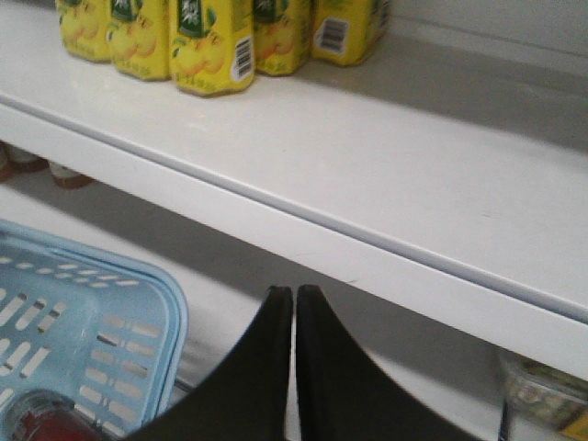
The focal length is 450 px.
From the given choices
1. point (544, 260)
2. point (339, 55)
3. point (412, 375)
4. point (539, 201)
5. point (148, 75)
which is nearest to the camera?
point (544, 260)

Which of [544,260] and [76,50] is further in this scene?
[76,50]

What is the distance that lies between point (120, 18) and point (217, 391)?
0.375 m

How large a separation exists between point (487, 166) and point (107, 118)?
286 millimetres

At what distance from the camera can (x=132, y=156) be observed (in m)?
0.319

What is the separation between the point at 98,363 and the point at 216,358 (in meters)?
0.130

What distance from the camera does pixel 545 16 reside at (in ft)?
1.531

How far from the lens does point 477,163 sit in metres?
0.336

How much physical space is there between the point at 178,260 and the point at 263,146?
0.374 meters

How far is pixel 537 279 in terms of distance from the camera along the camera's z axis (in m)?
0.244

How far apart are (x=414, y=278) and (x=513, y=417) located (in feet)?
1.133

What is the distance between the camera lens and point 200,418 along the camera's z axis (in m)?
0.062

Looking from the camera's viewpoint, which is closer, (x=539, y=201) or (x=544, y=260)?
(x=544, y=260)

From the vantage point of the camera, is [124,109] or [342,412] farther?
[124,109]

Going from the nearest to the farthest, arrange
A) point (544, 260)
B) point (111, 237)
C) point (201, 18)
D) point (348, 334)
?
point (348, 334) < point (544, 260) < point (201, 18) < point (111, 237)

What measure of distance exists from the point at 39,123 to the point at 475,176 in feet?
1.070

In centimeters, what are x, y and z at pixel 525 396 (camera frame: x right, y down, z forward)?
(23.1, 19.6, 47.3)

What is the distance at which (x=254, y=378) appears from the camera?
2.93 inches

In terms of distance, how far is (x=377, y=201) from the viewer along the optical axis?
289mm

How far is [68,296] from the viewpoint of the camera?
48.0 cm

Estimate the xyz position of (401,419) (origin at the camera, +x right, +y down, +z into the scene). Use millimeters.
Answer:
(14, 29, 63)

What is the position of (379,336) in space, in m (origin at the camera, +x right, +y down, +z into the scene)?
(0.100, 0.163, 0.569)

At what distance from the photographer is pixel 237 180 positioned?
29.7cm
